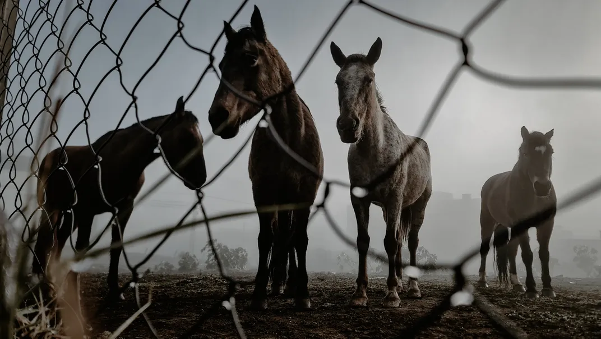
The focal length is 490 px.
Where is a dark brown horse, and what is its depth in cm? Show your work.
Pixel: (266, 153)
Edges: (254, 8), (300, 307)
Apparent size = √((300 - 254)² + (307 - 8)²) = 303 px
Real size ≈ 194.7 cm
Depth = focal length · real size / apparent size = 490 · 194.7 / 303 = 314.9 cm
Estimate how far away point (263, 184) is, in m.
3.270
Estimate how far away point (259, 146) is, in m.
3.234
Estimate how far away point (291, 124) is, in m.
3.222
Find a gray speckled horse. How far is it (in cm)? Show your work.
Pixel: (373, 163)
Edges: (359, 54), (398, 303)
Apparent size = √((398 - 359)² + (303 - 54)²) = 252 px
Real size ≈ 191.6 cm
Depth = focal length · real size / apparent size = 490 · 191.6 / 252 = 372.6 cm
